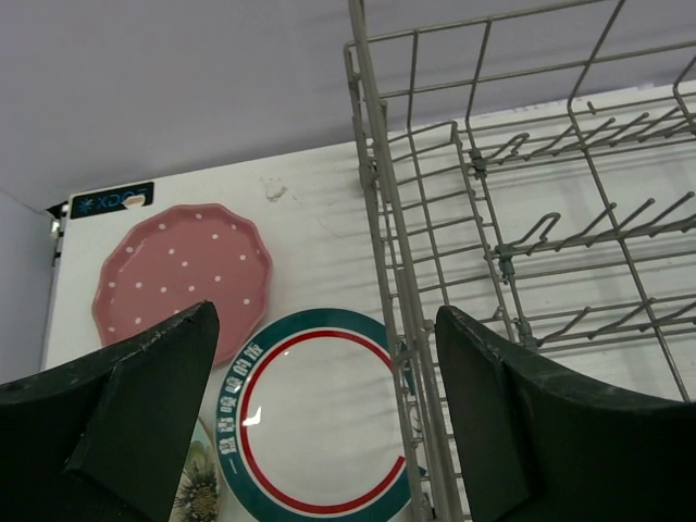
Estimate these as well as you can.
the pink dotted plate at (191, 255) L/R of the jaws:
left
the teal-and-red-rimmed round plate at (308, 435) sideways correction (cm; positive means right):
-2.4
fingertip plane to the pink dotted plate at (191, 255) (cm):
22.4
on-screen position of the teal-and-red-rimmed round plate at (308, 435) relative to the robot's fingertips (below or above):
below
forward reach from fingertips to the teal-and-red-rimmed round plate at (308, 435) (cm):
4.3
